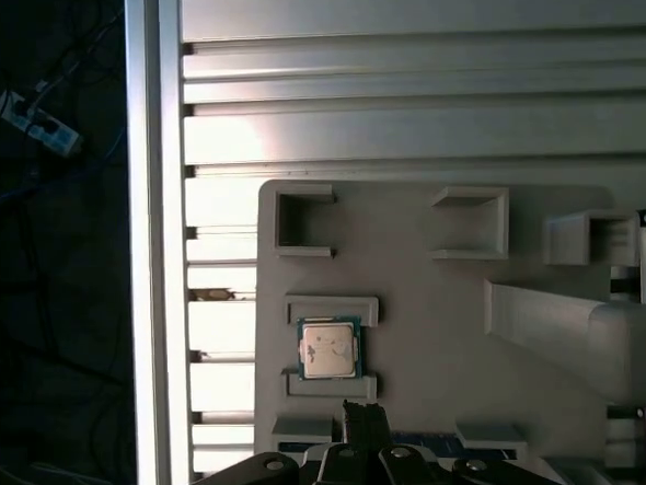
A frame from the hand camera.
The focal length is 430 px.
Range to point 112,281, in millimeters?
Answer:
It's 1122 mm away.
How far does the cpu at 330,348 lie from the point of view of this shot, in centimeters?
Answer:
It's 25.4 cm away.
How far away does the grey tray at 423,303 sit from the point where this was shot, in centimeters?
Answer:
Roughly 26.5 cm from the viewpoint.
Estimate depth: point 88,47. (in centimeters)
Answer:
Point 88,47 sits about 114.4 cm away.
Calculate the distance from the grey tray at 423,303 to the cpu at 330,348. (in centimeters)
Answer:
6.4 cm or so.
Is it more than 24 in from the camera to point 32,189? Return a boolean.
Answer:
True
